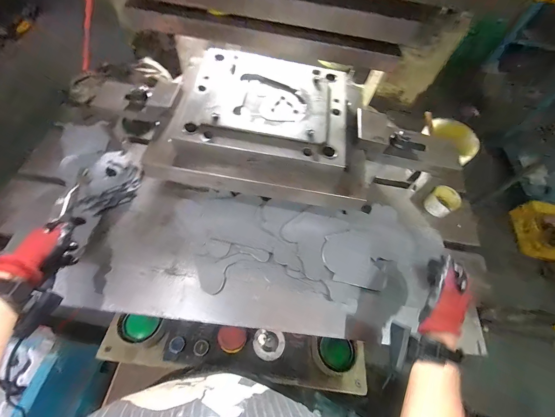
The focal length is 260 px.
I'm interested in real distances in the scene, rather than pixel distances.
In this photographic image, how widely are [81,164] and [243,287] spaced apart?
49.9 cm

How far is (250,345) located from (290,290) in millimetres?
155

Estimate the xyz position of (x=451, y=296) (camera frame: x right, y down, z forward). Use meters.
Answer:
(0.279, 0.141, 0.416)

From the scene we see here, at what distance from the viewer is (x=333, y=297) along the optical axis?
54.0 cm

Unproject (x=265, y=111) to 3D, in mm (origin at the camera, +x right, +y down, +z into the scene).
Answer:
(-24, -191, 517)

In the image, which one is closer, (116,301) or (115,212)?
(116,301)

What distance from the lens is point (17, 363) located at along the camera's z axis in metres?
0.967

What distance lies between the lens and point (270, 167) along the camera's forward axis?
19.63 inches

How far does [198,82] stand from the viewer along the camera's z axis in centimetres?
55.0

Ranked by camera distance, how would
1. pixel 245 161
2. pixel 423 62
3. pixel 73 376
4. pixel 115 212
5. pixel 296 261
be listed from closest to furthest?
pixel 245 161 → pixel 296 261 → pixel 115 212 → pixel 423 62 → pixel 73 376

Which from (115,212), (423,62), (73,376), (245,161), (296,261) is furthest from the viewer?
(73,376)

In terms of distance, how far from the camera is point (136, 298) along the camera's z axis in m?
0.517

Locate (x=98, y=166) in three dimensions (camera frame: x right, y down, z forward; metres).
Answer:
(-0.409, -0.096, 0.593)

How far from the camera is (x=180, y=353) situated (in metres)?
0.545

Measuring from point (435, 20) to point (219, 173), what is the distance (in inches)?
25.95

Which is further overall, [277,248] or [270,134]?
[277,248]

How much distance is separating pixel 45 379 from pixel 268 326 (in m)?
0.862

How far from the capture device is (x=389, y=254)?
0.588 meters

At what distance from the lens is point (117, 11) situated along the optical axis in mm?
731

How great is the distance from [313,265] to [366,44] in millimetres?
394

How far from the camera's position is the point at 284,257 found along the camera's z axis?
1.802 feet

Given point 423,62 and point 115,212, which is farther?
point 423,62

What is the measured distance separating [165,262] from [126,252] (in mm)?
90
